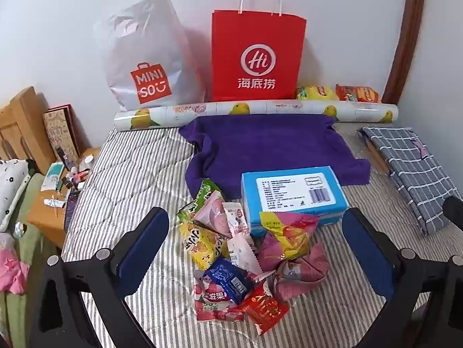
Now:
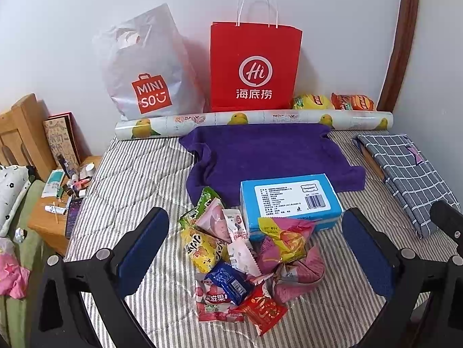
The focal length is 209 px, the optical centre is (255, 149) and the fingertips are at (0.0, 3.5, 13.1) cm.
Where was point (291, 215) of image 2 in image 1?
[294, 209]
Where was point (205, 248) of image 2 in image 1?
[204, 243]
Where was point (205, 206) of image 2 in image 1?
[205, 199]
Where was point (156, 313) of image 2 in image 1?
[153, 311]
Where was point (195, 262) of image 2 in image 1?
[194, 258]
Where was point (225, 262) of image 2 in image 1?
[224, 258]
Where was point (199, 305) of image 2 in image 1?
[197, 304]
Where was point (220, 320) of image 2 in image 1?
[220, 320]
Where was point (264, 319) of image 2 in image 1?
[264, 318]
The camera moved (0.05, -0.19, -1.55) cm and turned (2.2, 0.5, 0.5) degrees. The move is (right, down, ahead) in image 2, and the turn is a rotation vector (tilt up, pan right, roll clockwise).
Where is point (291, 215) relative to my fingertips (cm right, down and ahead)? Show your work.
In image 1: (294, 209)
Lens distortion: small
With the camera's turn undone = (294, 209) rotated by (-2.2, -0.5, -0.5) degrees = (293, 217)
Shift in x = 293 − 291 = 2 px, too small to triangulate
Depth by eye ≈ 29.8 cm
Right of the camera ≈ 5.3 cm
Down from the camera ≈ 9.7 cm
Offset = (right, down, depth) − fingertips = (5.3, 9.7, 29.8) − (0.0, 3.5, 13.1) = (5.3, 6.2, 16.7) cm
Between the fingers? no
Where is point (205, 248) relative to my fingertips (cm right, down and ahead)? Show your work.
In image 1: (204, 243)
Lens distortion: too large to triangulate
Depth by eye ≈ 25.6 cm
Right of the camera ≈ -6.9 cm
Down from the camera ≈ 13.4 cm
Offset = (right, down, depth) − fingertips = (-6.9, 13.4, 25.6) − (0.0, 3.5, 13.1) = (-6.9, 9.9, 12.5) cm
Between the fingers? no
